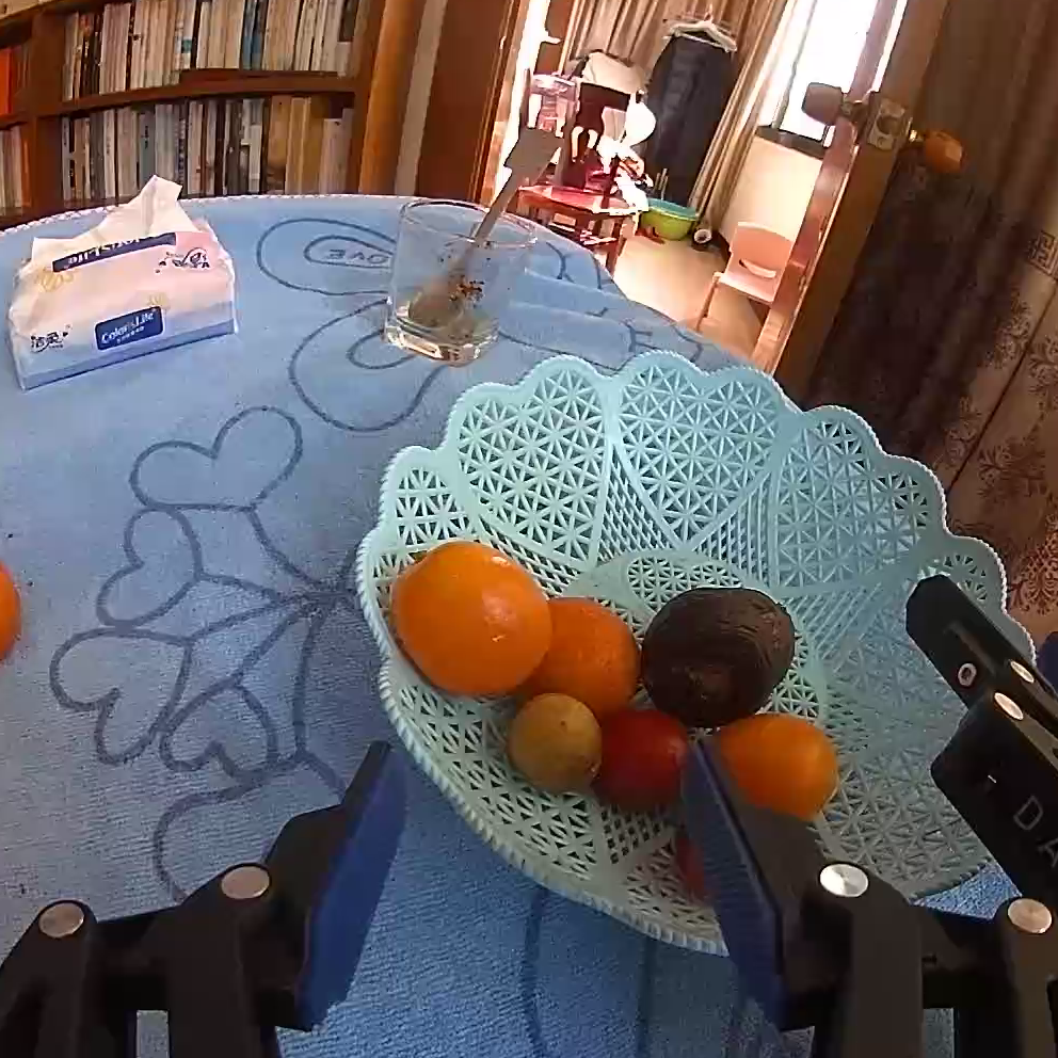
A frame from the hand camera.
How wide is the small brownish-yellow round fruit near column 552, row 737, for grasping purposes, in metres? 0.025 m.
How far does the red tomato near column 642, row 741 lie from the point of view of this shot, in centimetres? 17.5 cm.
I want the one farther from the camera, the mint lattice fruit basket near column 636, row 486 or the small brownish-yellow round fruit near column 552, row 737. The mint lattice fruit basket.
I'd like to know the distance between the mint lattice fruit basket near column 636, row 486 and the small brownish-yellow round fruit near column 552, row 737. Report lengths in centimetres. 12.6 cm.
